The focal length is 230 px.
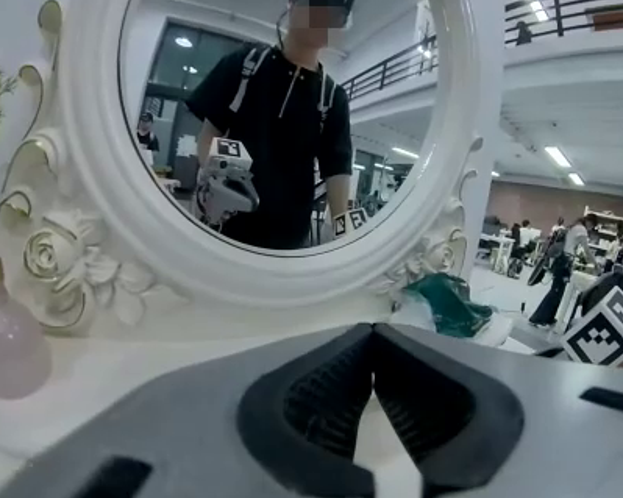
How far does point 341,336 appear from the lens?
102 mm

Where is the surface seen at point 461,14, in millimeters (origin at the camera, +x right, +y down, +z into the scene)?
(233, -396, 224)

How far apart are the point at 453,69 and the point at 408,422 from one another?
0.473 m

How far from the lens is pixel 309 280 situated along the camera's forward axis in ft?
0.922

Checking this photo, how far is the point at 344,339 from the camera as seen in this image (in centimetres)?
9.9

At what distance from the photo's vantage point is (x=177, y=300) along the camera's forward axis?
9.58 inches

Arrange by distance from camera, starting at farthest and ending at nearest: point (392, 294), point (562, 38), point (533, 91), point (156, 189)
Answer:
point (533, 91), point (562, 38), point (392, 294), point (156, 189)

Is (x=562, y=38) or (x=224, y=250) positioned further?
(x=562, y=38)

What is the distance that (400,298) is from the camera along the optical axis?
320mm

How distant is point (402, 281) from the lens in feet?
1.146

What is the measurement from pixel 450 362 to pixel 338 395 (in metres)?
0.045

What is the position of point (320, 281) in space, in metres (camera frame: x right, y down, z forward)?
(0.010, 0.039, 0.286)

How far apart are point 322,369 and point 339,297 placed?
0.753 feet

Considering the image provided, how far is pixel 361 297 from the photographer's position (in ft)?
1.068

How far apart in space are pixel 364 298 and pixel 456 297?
12.8cm

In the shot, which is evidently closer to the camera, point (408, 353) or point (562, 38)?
point (408, 353)

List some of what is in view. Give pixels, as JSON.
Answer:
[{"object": "mirror", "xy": [291, 75]}]

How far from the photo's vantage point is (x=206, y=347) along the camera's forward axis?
0.268m
